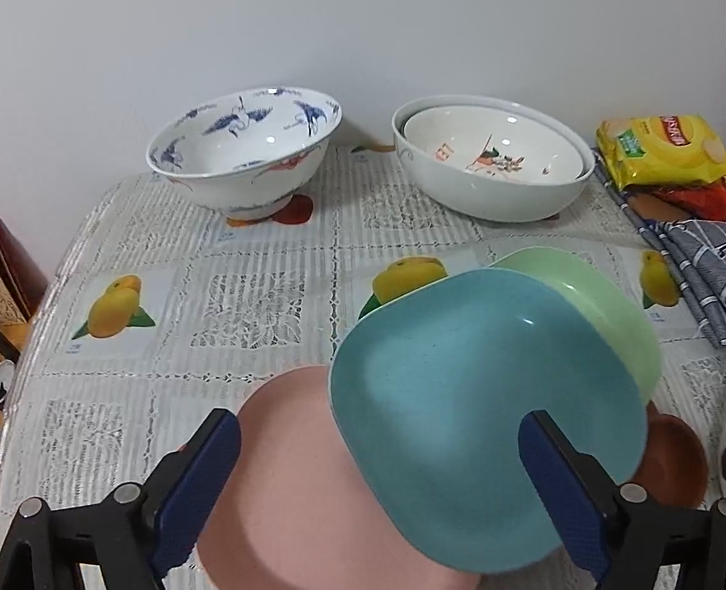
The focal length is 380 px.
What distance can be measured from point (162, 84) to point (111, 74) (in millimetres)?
74

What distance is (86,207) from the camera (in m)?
0.440

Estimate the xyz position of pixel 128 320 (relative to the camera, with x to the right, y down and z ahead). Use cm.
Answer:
(-18.9, 1.9, 26.6)

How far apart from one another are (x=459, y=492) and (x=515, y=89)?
1.410ft

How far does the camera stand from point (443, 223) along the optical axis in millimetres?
331

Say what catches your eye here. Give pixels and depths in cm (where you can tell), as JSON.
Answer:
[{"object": "blue-patterned bowl", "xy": [246, 161]}, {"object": "blue plate", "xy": [479, 413], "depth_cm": 17.6}, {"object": "pink plate", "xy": [318, 550], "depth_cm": 16.5}, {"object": "green plate", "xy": [604, 307], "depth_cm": 25.1}]

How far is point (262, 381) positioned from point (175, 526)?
6.71 inches

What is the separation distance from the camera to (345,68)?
1.196ft

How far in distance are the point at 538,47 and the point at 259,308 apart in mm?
412

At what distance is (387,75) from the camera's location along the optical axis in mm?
373

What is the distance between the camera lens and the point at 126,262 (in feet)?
1.021

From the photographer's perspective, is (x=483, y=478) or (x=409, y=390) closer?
(x=483, y=478)

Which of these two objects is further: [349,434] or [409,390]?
[409,390]

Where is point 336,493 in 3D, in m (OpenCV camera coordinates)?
(-0.015, 0.105, 0.183)

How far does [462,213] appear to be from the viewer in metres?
0.343

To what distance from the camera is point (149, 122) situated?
37.7 centimetres

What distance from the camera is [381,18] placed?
0.324 metres
